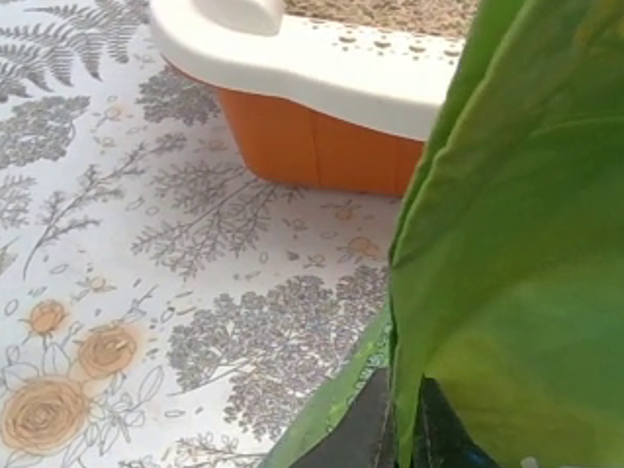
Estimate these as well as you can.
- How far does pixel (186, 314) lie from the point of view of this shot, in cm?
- 40.1cm
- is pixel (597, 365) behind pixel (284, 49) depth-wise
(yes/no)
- no
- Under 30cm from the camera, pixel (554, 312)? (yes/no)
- yes
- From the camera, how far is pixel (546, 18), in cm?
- 9.6cm
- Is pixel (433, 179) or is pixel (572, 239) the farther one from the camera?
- pixel (572, 239)
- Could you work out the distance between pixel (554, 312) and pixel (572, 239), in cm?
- 1.4cm
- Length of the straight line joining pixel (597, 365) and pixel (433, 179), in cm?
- 5.7cm
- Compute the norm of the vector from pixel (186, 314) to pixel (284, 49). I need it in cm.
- 14.2cm
